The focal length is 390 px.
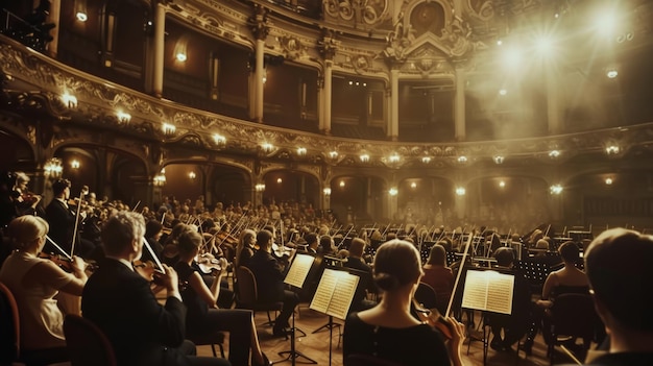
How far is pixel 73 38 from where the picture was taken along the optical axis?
46.1 ft

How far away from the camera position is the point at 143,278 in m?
2.33

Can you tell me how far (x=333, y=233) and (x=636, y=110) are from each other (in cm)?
1639

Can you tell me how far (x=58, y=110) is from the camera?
1002 cm

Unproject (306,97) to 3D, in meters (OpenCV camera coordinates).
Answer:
(-1.19, -5.01, 22.83)

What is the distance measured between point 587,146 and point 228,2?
17714 mm

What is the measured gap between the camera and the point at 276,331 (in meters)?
5.59

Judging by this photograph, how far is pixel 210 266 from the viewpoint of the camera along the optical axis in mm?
4781

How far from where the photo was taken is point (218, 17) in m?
17.0

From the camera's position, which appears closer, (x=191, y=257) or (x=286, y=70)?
(x=191, y=257)

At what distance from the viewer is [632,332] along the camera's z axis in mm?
1214

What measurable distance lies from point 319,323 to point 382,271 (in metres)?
4.65

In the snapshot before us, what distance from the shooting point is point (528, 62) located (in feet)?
66.7

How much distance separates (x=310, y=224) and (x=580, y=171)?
1368 centimetres

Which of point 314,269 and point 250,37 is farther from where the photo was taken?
point 250,37

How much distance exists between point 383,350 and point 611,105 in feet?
77.0

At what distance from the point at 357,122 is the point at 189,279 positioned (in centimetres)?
2136

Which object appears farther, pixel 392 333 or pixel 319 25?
pixel 319 25

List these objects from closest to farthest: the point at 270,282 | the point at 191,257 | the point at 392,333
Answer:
the point at 392,333, the point at 191,257, the point at 270,282

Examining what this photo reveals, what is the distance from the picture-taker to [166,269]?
8.77 ft

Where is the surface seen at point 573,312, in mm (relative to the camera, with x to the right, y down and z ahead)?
(2496, 1309, 3943)

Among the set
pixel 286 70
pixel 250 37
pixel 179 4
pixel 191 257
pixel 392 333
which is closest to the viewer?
pixel 392 333

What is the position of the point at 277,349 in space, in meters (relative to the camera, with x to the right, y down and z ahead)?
(-0.63, 2.17, 5.07)
